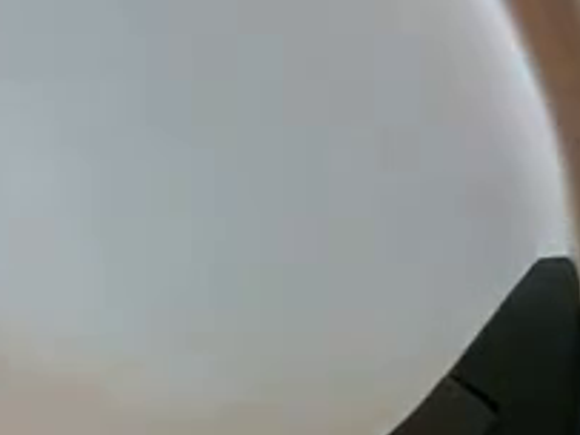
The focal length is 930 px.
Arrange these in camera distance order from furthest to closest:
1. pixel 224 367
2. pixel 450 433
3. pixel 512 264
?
1. pixel 224 367
2. pixel 512 264
3. pixel 450 433

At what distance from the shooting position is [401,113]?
123mm

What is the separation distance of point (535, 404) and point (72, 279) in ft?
0.369

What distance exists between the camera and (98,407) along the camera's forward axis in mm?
176

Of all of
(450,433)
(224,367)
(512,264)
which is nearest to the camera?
(450,433)

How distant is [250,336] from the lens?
0.154 m

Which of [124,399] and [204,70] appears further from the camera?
[124,399]

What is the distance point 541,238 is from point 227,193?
50 mm

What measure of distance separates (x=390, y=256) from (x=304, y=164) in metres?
0.018

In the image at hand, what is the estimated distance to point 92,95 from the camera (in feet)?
0.490

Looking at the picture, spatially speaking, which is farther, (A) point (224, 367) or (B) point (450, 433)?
(A) point (224, 367)

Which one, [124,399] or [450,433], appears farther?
[124,399]

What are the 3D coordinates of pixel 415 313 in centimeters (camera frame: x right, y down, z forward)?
(1.8, 1.4, 13.5)

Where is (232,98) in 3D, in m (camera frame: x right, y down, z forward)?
(-0.008, -0.017, 0.136)

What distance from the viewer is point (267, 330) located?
0.152 meters

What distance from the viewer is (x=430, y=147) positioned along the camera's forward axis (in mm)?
122

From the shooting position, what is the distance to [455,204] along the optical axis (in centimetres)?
12.4

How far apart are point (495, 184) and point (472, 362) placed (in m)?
0.046

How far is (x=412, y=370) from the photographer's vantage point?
0.459ft

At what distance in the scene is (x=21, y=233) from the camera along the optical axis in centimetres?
16.9

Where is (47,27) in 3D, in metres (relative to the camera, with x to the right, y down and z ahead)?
(-0.035, -0.028, 0.147)

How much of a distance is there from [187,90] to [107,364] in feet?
0.185

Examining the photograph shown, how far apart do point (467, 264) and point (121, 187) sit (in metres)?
0.058
